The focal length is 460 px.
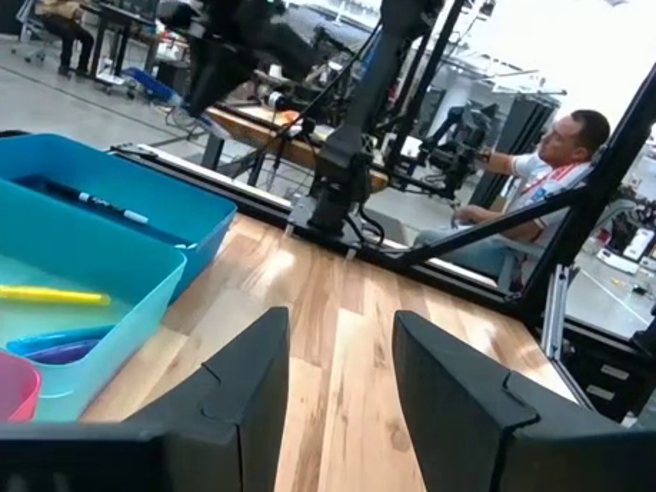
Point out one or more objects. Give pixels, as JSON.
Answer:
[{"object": "seated person", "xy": [530, 185]}]

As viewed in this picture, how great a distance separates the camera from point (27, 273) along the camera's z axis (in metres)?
0.392

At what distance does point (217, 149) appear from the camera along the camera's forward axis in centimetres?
168.5

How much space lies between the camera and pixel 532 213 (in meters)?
0.724

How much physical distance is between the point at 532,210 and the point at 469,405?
719mm

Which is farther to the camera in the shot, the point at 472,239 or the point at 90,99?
the point at 90,99

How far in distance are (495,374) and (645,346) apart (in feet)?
3.026

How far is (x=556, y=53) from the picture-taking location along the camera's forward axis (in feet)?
12.652

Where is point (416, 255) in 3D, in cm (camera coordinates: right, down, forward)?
(14.5, 1.6, 76.8)

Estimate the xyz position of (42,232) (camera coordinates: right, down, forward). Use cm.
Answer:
(-25.2, -1.2, 39.6)

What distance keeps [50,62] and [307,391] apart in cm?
612.2

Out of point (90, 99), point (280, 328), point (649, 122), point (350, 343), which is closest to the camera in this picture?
point (280, 328)

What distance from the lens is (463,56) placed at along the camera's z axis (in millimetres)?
4033

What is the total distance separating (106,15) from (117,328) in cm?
510.6

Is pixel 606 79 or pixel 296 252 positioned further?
pixel 606 79

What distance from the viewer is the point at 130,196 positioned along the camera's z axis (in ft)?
1.873

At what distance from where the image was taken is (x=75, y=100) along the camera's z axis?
4.040m

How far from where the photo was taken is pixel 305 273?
2.068ft
